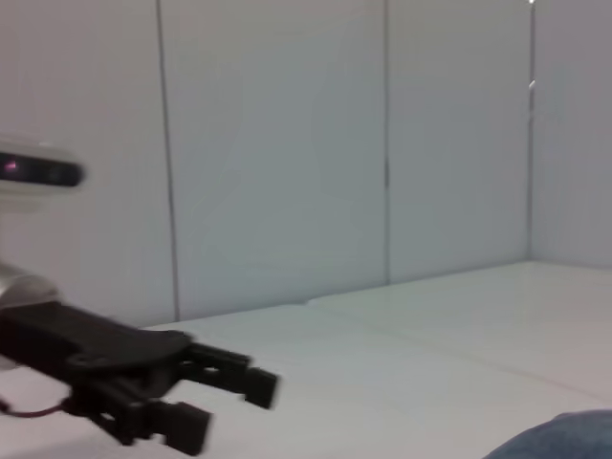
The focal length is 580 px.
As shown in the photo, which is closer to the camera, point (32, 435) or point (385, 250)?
point (32, 435)

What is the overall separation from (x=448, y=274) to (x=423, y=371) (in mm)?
564

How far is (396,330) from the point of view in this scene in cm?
75.3

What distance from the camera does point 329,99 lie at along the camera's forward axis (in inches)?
35.85

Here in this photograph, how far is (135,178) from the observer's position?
77.6cm

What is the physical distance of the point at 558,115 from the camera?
1158 millimetres

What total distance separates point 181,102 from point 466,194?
0.58 meters

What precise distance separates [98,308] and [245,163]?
287mm

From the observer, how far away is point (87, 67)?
72.2cm

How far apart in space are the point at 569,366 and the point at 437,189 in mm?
515

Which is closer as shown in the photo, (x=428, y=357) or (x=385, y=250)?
(x=428, y=357)

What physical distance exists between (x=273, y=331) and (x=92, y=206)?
287 millimetres

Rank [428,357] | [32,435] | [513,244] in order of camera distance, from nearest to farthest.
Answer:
[32,435] → [428,357] → [513,244]

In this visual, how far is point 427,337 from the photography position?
0.72 metres

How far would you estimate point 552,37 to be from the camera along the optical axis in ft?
3.74

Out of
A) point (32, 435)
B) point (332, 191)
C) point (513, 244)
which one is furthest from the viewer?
point (513, 244)

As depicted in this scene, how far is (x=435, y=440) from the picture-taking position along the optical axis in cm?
43.9

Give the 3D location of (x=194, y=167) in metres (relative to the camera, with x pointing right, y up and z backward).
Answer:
(-0.166, 0.089, -0.815)

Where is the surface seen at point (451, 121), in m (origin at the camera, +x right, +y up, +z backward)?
(0.254, 0.199, -1.060)

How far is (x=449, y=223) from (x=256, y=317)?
0.45m

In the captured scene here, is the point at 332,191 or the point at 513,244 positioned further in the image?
the point at 513,244

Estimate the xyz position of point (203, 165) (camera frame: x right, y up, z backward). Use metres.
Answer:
(-0.155, 0.092, -0.821)

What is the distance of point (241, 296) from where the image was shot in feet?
2.92
